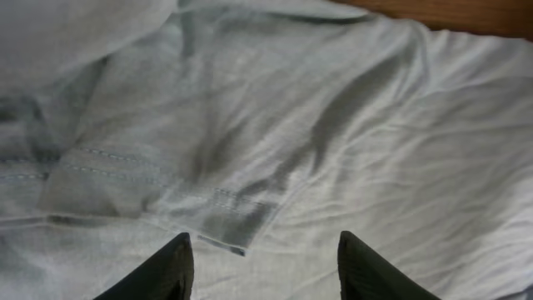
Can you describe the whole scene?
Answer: Soft grey-blue cloth, creased and folded over itself, fills most of the view, with a stitched hem running across the left side. A strip of brown surface shows along the top right. Two dark gripper fingertips reach in from the bottom edge.
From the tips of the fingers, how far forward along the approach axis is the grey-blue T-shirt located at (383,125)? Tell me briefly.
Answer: Roughly 6.7 cm.
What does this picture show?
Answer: It shows a close view of rumpled grey-blue fabric with lines of stitching, with two dark gripper fingers at the bottom edge.
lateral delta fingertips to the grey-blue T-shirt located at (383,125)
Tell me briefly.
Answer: 6.4 cm to the right.
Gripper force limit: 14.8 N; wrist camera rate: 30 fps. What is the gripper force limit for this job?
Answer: The gripper force limit is 14.8 N.
